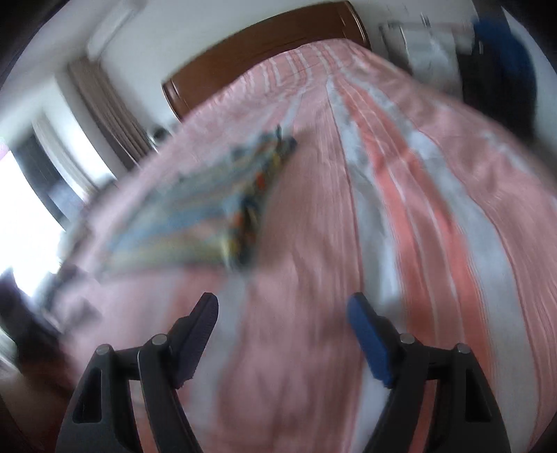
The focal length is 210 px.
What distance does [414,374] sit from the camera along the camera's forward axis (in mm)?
48

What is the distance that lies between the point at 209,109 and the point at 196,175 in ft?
4.51

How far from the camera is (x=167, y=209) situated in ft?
1.07

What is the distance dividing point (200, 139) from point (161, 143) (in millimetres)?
1589

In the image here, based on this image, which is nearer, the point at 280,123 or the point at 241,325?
the point at 241,325

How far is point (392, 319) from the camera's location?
10.1 centimetres

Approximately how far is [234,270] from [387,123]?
254mm

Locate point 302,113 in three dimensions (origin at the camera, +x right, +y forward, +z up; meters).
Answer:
(0.042, 0.398, 0.257)

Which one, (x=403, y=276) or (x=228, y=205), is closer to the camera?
(x=403, y=276)

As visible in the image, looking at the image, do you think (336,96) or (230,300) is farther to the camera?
(336,96)

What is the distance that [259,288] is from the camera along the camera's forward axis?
15.1cm

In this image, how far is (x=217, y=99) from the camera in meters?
1.38

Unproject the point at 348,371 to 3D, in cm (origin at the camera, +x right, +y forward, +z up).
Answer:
(3.4, 9.1, -6.8)

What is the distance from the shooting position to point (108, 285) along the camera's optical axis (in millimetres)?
261

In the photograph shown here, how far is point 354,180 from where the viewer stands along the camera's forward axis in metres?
0.18

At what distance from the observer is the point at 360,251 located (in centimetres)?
13.8

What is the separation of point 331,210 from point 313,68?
123.2 cm
